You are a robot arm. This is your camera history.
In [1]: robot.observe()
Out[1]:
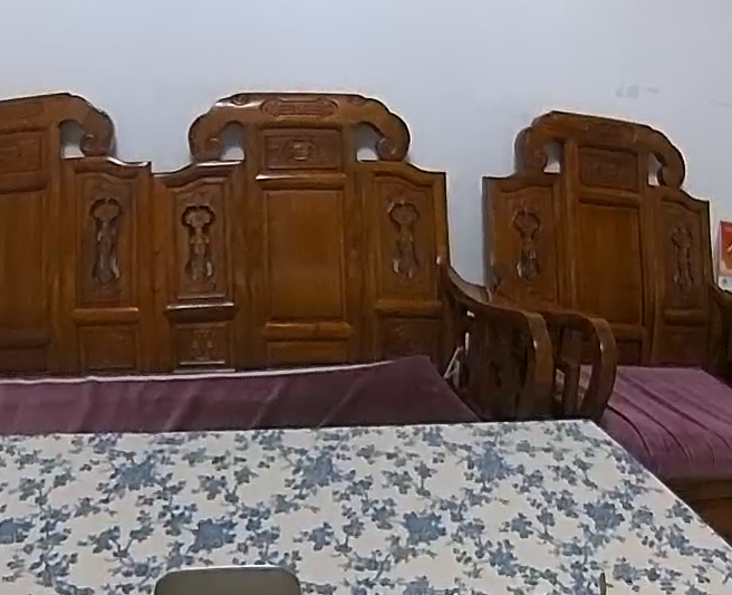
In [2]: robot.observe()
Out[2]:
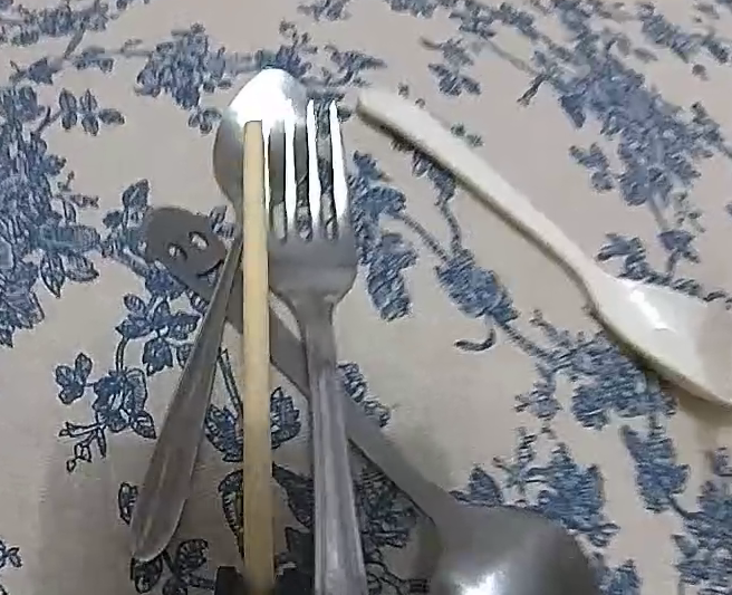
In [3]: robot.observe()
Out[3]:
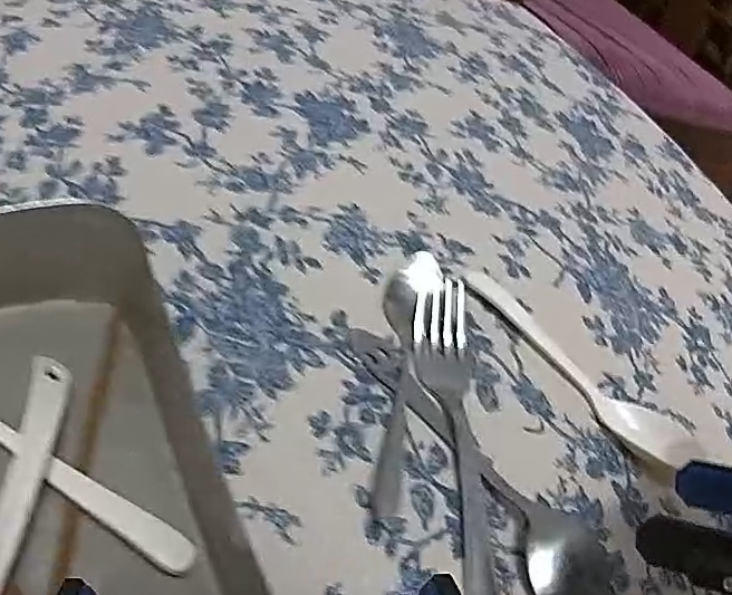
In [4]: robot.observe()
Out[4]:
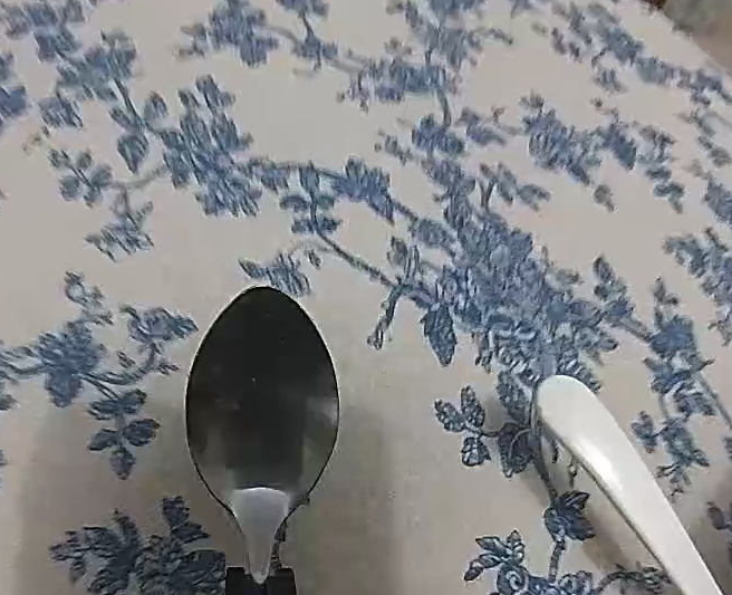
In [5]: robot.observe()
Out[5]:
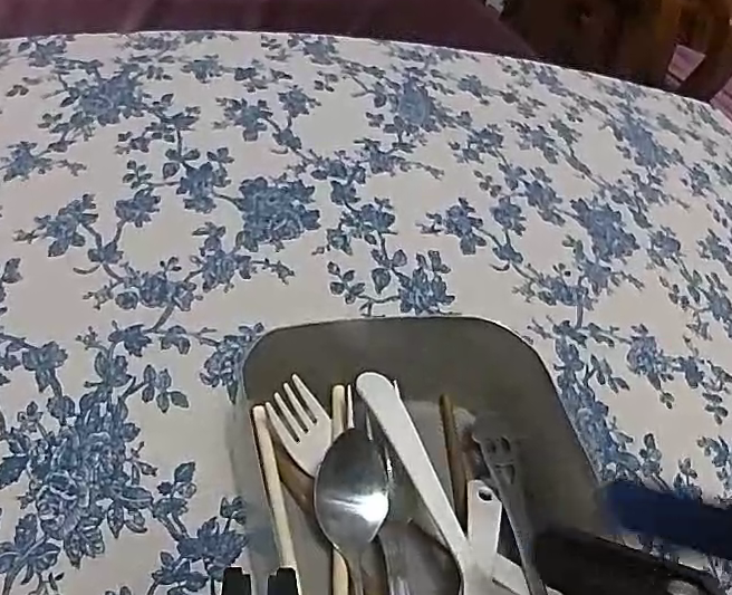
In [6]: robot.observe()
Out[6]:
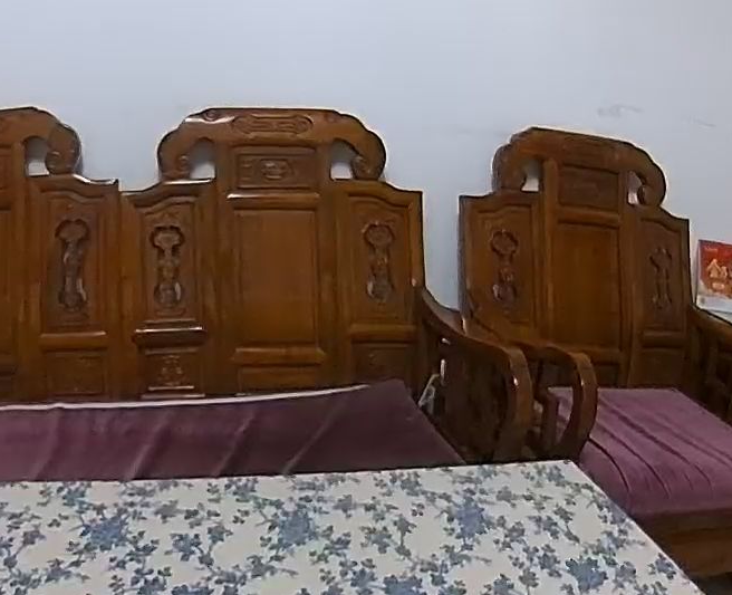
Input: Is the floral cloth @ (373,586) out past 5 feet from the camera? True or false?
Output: False.
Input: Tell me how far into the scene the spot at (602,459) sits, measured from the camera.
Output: About 4.0 feet.
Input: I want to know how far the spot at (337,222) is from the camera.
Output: About 5.2 feet.
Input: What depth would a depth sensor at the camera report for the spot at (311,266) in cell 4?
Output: About 0.7 feet.
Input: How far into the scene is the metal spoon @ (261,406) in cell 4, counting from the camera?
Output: About 0.4 feet.
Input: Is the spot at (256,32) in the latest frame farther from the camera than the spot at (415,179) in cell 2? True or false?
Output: True.
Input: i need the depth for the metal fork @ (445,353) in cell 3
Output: About 1.0 feet.
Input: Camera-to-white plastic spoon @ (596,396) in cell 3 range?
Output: About 1.1 feet.
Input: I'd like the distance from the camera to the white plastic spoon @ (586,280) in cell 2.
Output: About 0.6 feet.
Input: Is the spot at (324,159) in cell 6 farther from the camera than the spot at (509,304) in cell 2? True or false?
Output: True.
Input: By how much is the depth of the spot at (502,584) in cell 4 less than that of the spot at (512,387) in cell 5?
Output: 0.4 feet.
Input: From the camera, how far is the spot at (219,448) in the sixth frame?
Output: About 4.0 feet.
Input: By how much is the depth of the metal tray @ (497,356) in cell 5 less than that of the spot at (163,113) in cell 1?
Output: 4.2 feet.
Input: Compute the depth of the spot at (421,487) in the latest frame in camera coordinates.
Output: About 3.0 feet.
